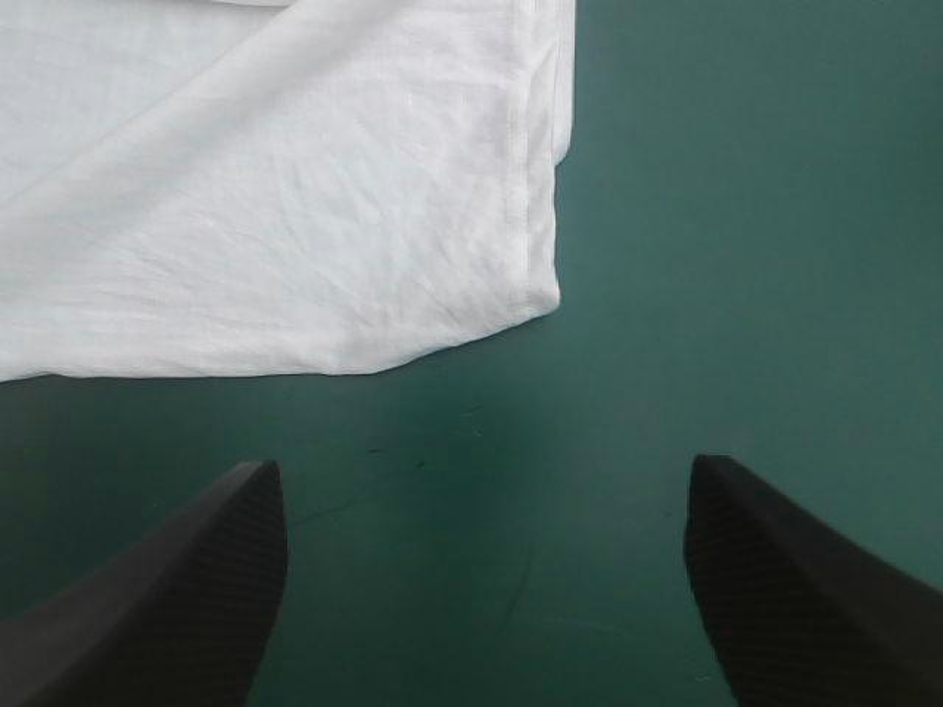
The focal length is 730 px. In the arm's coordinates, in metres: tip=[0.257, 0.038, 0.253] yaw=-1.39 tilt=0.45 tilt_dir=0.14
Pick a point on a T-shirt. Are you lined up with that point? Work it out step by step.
T-shirt: at (296, 193)
Where the gripper would land: (461, 436)
Error right in the picture ≈ -0.069 m
Error up in the picture ≈ 0.098 m
Picture right, in the arm's axes = (cos(yaw), sin(yaw)) = (cos(-1.39), sin(-1.39)) = (0.180, -0.984)
Picture up, in the arm's axes = (-sin(yaw), cos(yaw)) = (0.984, 0.180)
Move = error right × picture right + error up × picture up = -0.069 × (0.180, -0.984) + 0.098 × (0.984, 0.180) = (0.084, 0.086) m
Target = tip + move = (0.257, 0.038) + (0.084, 0.086) = (0.341, 0.124) m
Length of the move = √(0.084² + 0.086²) = 0.120 m
Lined up (within 0.02 m)? 0.120 ≥ 0.02, so no
